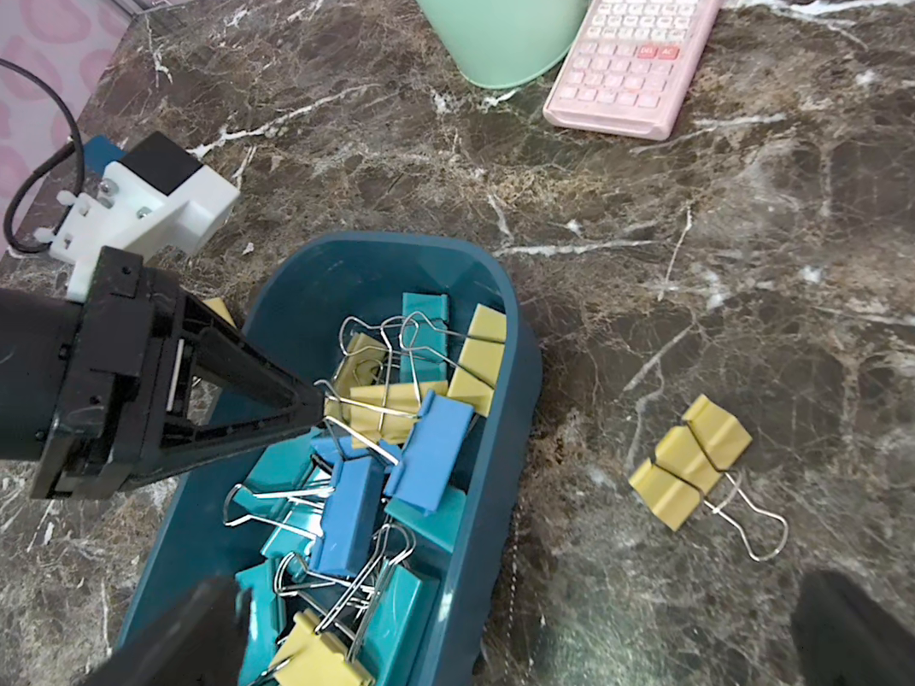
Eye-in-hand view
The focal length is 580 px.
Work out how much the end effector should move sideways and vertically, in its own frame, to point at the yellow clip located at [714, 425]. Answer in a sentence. To line the gripper up with the yellow clip located at [714, 425] in its own frame, it should move 8.4 cm right and 7.0 cm down.
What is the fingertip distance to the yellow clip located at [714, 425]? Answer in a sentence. The distance separating the yellow clip located at [714, 425] from the fingertips is 16.9 cm.
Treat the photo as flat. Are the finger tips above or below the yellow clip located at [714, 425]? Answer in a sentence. In the photo, the finger tips are below the yellow clip located at [714, 425].
